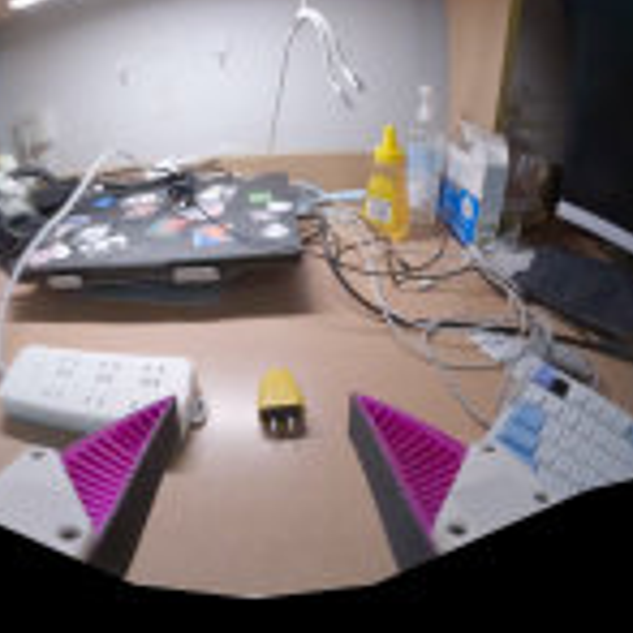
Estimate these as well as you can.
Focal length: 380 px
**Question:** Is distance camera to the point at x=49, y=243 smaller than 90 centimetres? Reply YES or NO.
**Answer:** YES

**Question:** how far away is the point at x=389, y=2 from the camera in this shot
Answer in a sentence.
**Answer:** The range from the camera to the point at x=389, y=2 is 53.4 centimetres.

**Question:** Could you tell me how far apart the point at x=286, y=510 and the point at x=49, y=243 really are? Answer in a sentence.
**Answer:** The distance separating the point at x=286, y=510 and the point at x=49, y=243 is roughly 41.0 centimetres.

